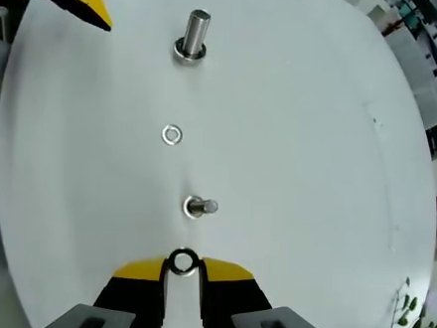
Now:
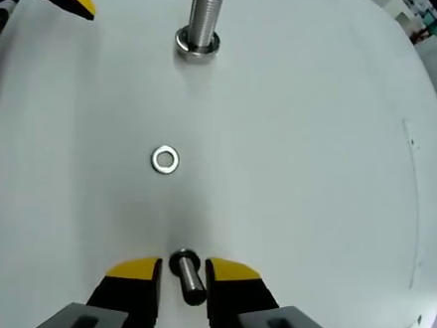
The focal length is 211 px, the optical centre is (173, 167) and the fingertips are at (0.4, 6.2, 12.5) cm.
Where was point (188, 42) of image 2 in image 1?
[182, 50]
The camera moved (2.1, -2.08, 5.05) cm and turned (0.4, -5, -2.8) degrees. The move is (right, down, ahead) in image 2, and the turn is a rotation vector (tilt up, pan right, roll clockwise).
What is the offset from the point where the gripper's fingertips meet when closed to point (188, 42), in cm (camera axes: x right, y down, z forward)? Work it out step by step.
Same point in image 1: (182, 50)
Lens distortion: large, but it mostly cancels out here
Without the rotation = (182, 50) rotated by (-0.4, 5, 2.8) degrees = (206, 52)
Shift in x = 206 - 188 = 18 px
Pixels from centre = 206 - 173 = 33 px
Depth = (focal length × move right - pixels from centre × move ahead) / shift = (211 × 2.1 - 33 × 5.05) / 18 = (443.1 - 166.65) / 18 = 276.45 / 18 = 15.4 cm
Right of the camera ≈ 1.2 cm
Down from the camera ≈ -10.5 cm
Offset = (right, down, depth) - fingertips = (1.2, -10.5, 15.4) - (0.4, 6.2, 12.5) = (0.8, -16.7, 2.9) cm
Is that point where the fingertips would close? no
